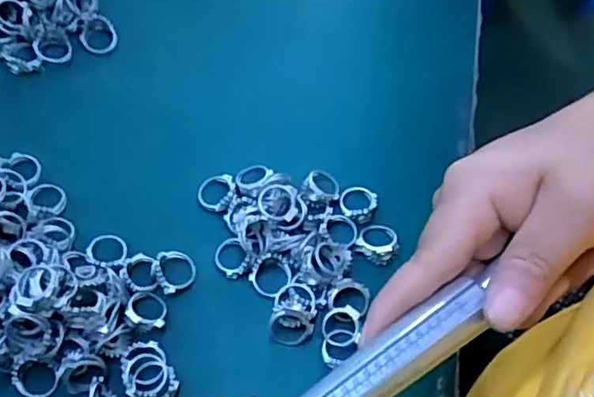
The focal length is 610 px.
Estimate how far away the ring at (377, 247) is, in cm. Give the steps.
Endpoints: (355, 245), (399, 245)
Actual span ≈ 2.5 cm
Apparent span = 399 - 355 = 44 px
Depth = focal length · actual span / apparent span = 610 · 2.5 / 44 = 34.7 cm
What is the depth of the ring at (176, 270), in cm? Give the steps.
Endpoints: (173, 250), (173, 296)
Actual span ≈ 2.5 cm
Apparent span = 296 - 250 = 46 px
Depth = focal length · actual span / apparent span = 610 · 2.5 / 46 = 33.2 cm
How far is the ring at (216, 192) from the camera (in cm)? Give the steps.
Endpoints: (197, 194), (236, 194)
Actual span ≈ 2.3 cm
Apparent span = 236 - 197 = 39 px
Depth = focal length · actual span / apparent span = 610 · 2.3 / 39 = 36.0 cm
